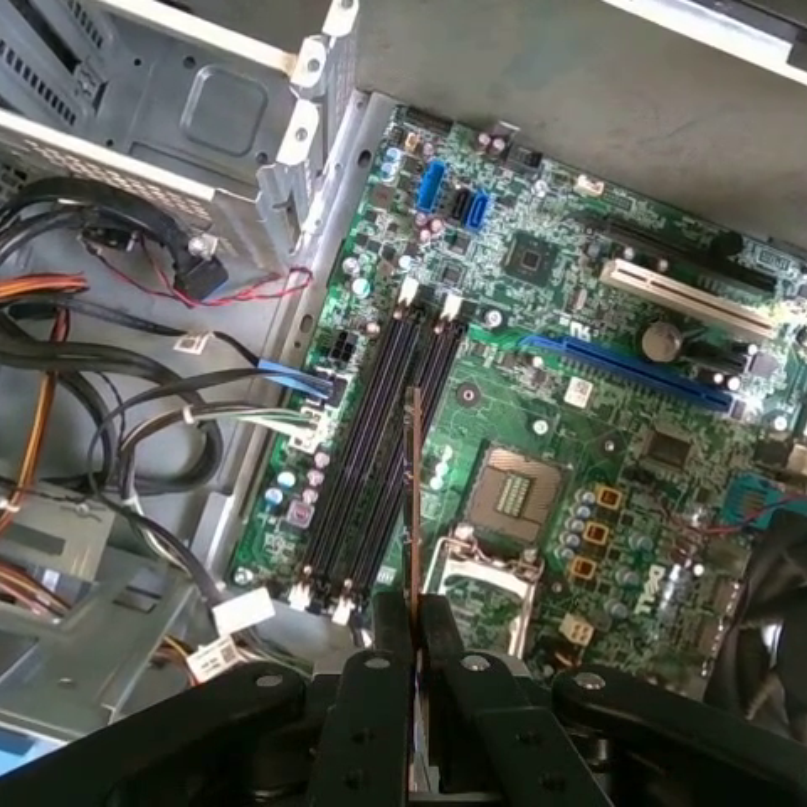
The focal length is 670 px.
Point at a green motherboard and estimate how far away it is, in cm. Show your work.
Position in the image: (622, 345)
Edge pixels: (314, 338), (764, 498)
Apparent size = sqrt((764 - 314)**2 + (498 - 338)**2) = 478 px
Real size ~ 22.8 cm
Distance = focal length * real size / apparent size = 670 * 22.8 / 478 = 32.0 cm
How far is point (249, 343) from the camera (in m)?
0.327
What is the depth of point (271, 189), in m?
0.189
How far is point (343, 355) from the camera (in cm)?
30.6
